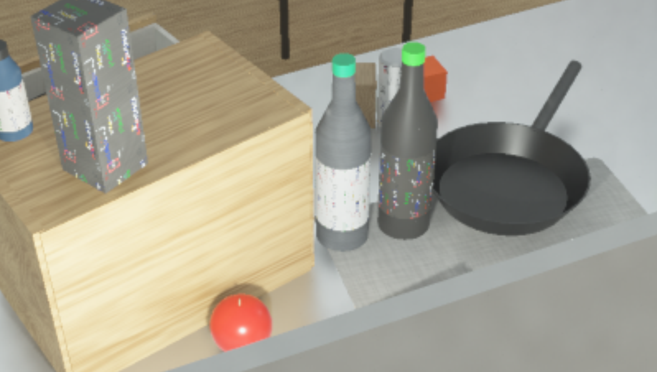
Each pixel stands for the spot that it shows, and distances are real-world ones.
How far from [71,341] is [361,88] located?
0.665 m

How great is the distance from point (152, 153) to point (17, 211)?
177 millimetres

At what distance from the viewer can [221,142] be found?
4.049 ft

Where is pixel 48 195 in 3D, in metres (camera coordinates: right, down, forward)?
(-0.322, 0.011, 1.158)

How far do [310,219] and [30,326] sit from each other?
402 mm

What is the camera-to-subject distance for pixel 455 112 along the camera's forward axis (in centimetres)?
174.5

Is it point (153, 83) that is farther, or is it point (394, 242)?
point (394, 242)

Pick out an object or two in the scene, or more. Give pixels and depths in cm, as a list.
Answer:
- pan [511, 172]: 161.7 cm
- bottle [5, 93]: 119.2 cm
- box [91, 88]: 107.0 cm

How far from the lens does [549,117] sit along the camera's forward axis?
165.3cm

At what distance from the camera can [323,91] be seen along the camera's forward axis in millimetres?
1796

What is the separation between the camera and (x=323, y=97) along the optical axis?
178.1 cm

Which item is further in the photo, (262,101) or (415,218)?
(415,218)

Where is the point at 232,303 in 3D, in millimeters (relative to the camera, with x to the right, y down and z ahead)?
(-121, 150, 1302)

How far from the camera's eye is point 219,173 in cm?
123.7

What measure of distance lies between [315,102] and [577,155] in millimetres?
444

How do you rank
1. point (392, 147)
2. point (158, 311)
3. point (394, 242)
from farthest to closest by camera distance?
point (394, 242) > point (392, 147) > point (158, 311)

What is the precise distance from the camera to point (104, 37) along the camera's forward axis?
1.057 metres

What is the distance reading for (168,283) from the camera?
1282mm
